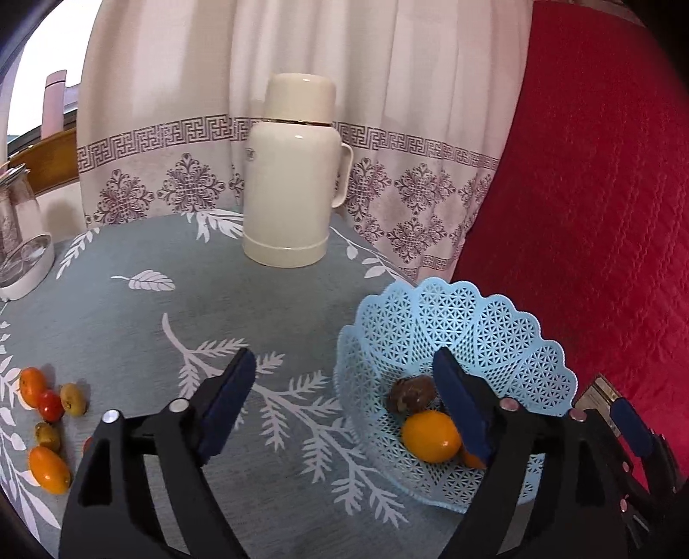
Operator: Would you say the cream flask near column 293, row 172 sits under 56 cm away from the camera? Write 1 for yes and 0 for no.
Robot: 1
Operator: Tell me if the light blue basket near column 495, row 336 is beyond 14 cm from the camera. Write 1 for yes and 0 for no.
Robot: 1
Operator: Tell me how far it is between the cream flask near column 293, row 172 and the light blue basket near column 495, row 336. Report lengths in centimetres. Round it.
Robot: ~29 cm
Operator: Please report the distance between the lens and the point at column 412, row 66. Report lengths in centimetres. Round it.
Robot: ~49 cm
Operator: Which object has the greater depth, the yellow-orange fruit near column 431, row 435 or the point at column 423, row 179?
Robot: the point at column 423, row 179
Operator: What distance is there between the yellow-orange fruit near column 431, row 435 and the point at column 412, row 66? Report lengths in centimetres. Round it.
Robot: ~75 cm
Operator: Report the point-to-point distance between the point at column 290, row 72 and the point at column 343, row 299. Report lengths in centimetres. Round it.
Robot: ~46 cm
